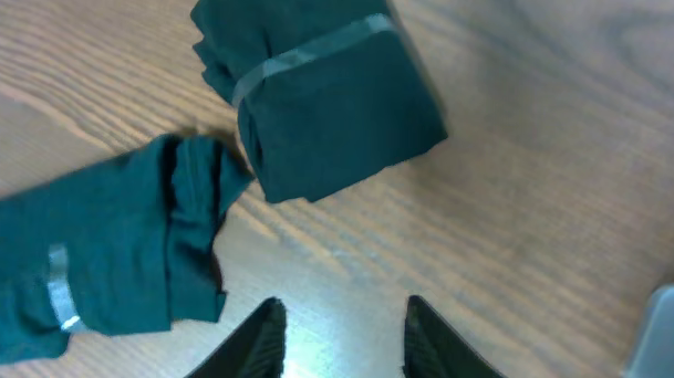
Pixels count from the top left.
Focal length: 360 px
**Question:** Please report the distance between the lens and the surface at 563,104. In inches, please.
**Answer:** 10.2 in

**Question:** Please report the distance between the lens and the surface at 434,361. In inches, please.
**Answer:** 2.5 in

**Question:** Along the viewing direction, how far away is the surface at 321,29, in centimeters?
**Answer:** 24.1 cm

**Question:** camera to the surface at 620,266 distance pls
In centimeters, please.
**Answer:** 23.8 cm

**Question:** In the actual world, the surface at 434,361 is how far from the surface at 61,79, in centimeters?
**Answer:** 37.7 cm

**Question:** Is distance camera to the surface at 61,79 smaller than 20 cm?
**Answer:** no

